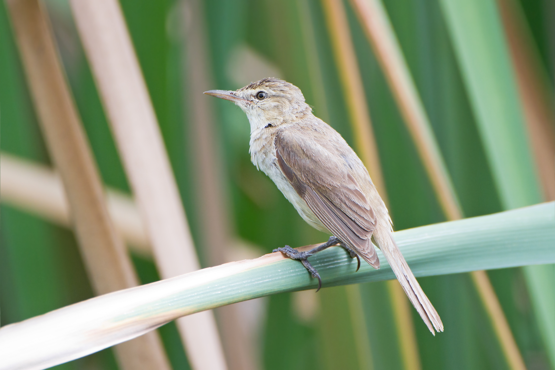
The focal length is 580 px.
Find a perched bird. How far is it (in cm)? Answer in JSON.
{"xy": [322, 182], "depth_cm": 25.7}
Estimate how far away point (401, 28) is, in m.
0.270
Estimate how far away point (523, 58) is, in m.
0.284
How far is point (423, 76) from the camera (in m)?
0.273
